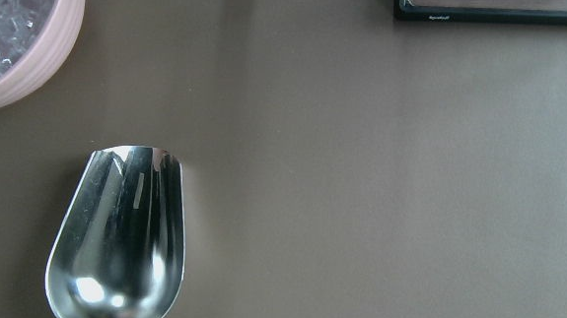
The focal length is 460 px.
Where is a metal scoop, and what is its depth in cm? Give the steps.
Position in the image: (118, 255)
Opposite edges: (47, 262), (168, 308)
Span in pixels = √((168 − 47)² + (308 − 262)²) = 129 px
True span ≈ 9.6 cm
Depth = focal length × true span / span in pixels = 460 × 9.6 / 129 = 34.2 cm
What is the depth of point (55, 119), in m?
0.374
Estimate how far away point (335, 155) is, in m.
0.374
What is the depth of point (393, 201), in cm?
37.2
